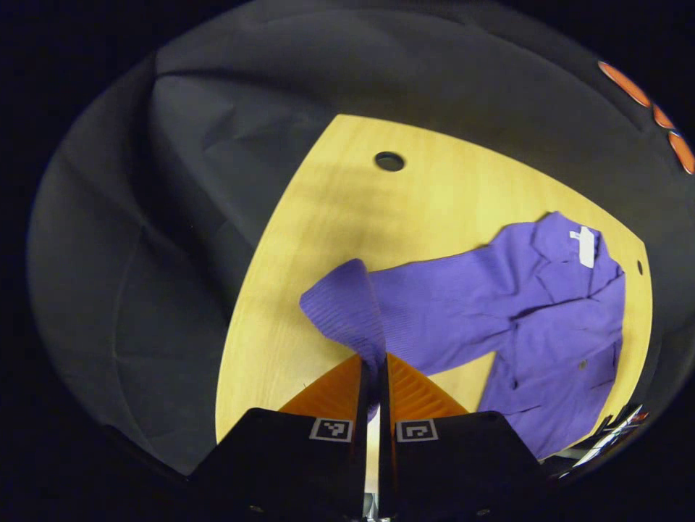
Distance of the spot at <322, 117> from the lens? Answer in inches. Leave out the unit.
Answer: 17.3
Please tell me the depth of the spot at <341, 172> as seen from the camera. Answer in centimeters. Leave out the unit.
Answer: 34.5
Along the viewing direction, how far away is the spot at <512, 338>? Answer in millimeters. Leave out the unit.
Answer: 245
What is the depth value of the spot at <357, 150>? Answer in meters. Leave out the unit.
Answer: 0.363
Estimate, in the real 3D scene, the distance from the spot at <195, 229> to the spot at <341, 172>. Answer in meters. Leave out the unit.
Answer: 0.601
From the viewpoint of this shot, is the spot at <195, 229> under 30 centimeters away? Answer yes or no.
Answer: No.
